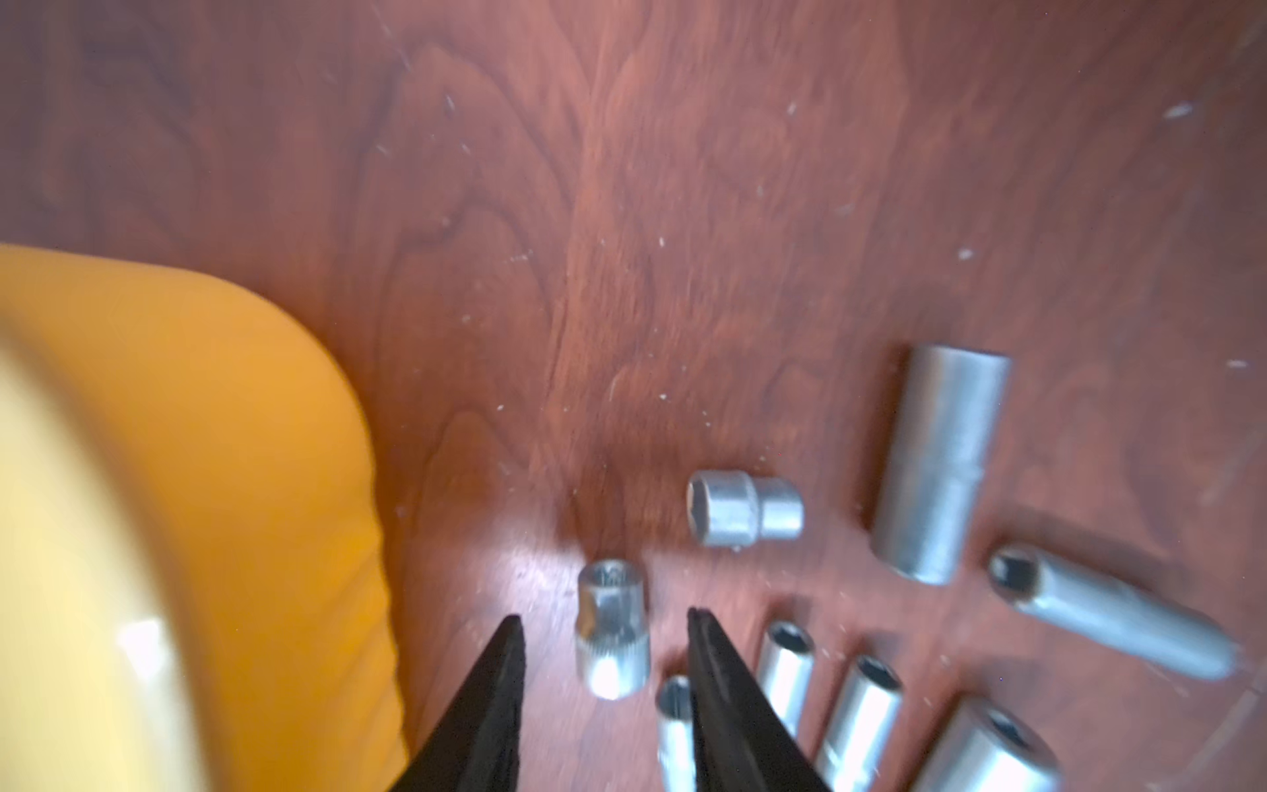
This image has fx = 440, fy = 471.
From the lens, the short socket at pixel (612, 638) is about 10.0 cm away.
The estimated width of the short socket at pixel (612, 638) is 1.7 cm.
